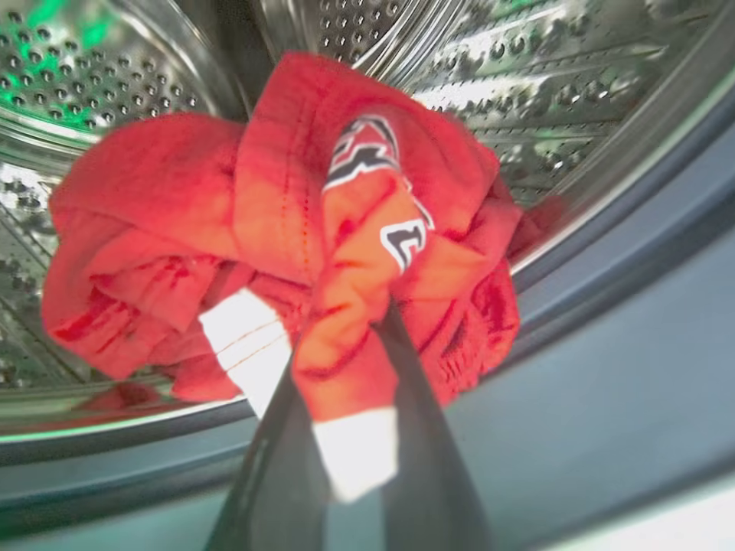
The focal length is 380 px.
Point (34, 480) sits 12.2cm from the camera.
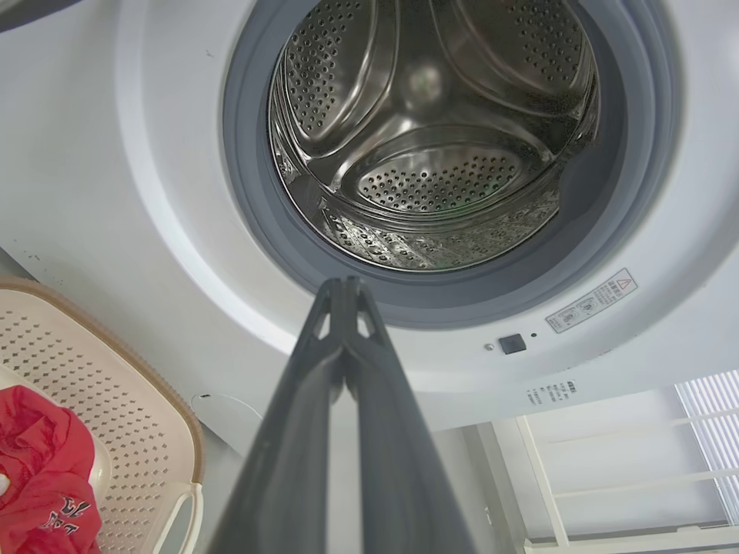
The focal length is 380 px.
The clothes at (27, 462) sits 32.5cm from the camera.
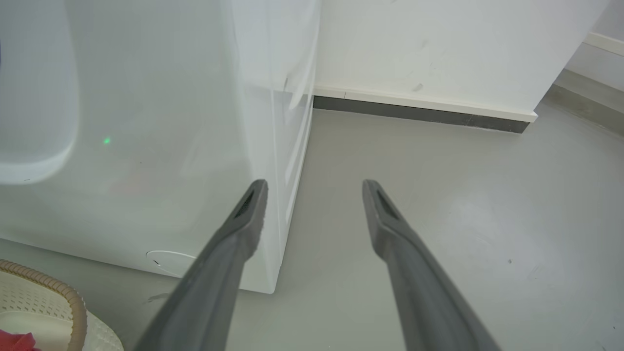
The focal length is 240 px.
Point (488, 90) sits 67.5cm from the camera.
